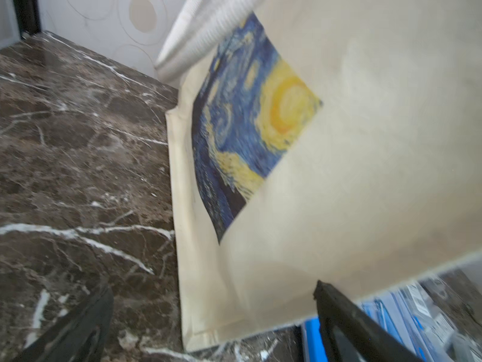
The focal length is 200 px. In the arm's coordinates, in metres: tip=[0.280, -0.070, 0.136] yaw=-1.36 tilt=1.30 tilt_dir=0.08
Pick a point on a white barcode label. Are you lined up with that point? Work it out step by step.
White barcode label: at (415, 292)
Where the gripper would land if lowered vertically: (150, 346)
Gap right in the image ≈ 0.398 m
Gap up in the image ≈ 0.084 m
Image right, in the arm's axes = (cos(yaw), sin(yaw)) = (cos(-1.36), sin(-1.36)) = (0.209, -0.978)
Image up, in the arm's axes = (-sin(yaw), cos(yaw)) = (0.978, 0.209)
Move = gap right × image right + gap up × image up = 0.398 × (0.209, -0.978) + 0.084 × (0.978, 0.209) = (0.165, -0.372) m
Goal = tip + move = (0.280, -0.070) + (0.165, -0.372) = (0.445, -0.442) m
Distance to move = √(0.165² + (-0.372)²) = 0.407 m
Lined up (within 0.02 m)? 0.407 ≥ 0.02, so no
